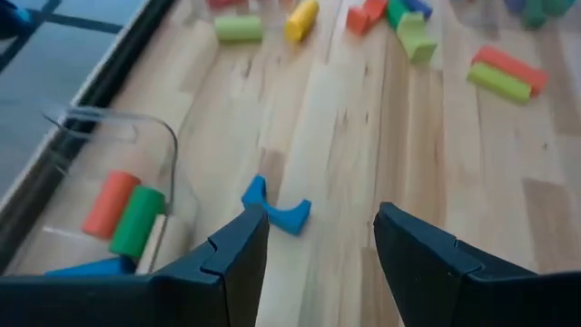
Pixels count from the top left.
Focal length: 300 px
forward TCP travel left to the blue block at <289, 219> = 13.9 centimetres.
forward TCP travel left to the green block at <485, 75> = 30.3 centimetres.
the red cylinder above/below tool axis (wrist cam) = Down 8.3 centimetres.
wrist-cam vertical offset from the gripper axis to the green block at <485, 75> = Up 3.7 centimetres.
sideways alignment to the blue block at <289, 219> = Left 1.5 centimetres.
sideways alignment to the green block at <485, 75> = Right 24.0 centimetres.
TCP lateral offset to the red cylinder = Left 18.2 centimetres.
